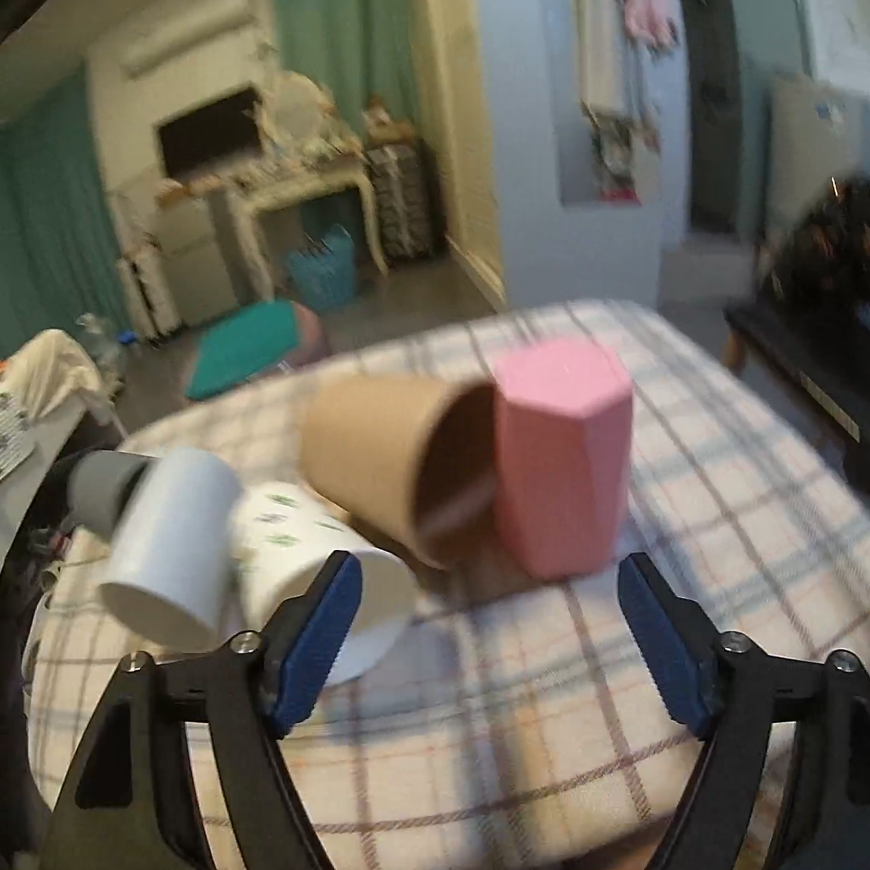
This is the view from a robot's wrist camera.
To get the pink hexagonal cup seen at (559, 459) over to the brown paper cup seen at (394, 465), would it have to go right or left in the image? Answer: left
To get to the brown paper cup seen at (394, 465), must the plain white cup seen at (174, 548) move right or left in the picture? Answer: right
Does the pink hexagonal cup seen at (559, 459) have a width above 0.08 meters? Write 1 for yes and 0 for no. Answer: 0
